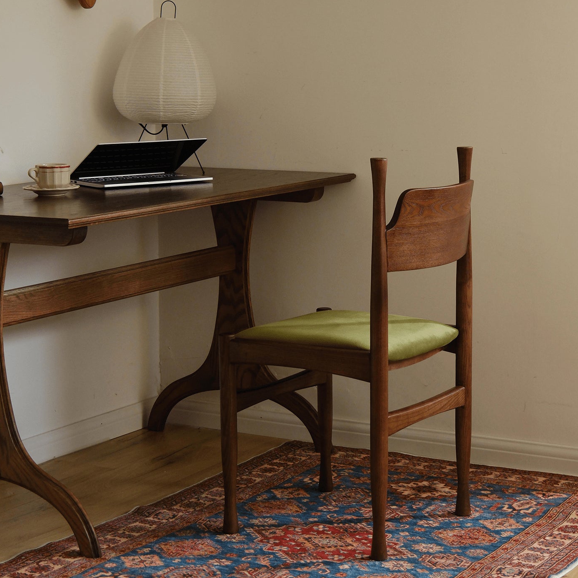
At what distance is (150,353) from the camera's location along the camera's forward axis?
20.0 feet

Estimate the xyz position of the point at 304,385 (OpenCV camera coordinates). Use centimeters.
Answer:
(4, 26, 451)

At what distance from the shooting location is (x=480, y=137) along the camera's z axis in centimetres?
502

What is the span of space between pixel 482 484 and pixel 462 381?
0.60 m

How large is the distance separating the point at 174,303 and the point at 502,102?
166 cm

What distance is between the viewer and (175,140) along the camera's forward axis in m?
5.43

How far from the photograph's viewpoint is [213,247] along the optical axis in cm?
568

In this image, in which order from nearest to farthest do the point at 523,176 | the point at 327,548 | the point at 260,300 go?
the point at 327,548 → the point at 523,176 → the point at 260,300

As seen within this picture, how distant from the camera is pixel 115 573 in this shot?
3.75 metres

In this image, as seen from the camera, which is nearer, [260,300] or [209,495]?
[209,495]

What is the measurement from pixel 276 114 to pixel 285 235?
0.41 metres

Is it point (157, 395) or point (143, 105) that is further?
point (157, 395)

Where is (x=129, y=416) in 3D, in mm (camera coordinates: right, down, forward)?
(-561, 447, 5855)

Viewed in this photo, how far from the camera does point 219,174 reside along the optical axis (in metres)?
5.41

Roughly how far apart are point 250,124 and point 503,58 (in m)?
1.10

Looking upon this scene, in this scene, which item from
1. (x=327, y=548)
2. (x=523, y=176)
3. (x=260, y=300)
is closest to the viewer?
(x=327, y=548)

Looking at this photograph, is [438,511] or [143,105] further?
[143,105]

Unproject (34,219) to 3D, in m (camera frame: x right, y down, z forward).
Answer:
(-0.55, -0.15, 3.58)

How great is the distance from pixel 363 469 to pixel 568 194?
3.41ft

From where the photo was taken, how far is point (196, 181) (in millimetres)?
4786

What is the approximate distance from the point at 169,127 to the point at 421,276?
1.20 metres

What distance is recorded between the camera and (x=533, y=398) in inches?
199

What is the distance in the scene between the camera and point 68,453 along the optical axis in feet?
17.6
